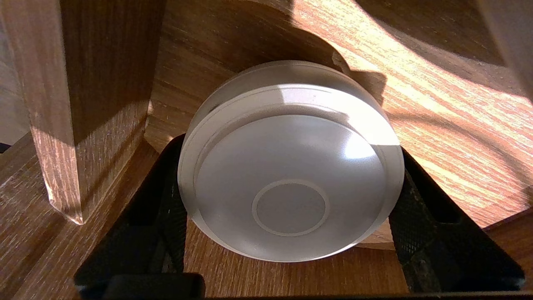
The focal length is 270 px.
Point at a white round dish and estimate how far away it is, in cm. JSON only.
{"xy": [291, 166], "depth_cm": 7.7}
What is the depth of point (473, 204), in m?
0.164
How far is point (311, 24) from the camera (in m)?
0.106
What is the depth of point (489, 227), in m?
0.177
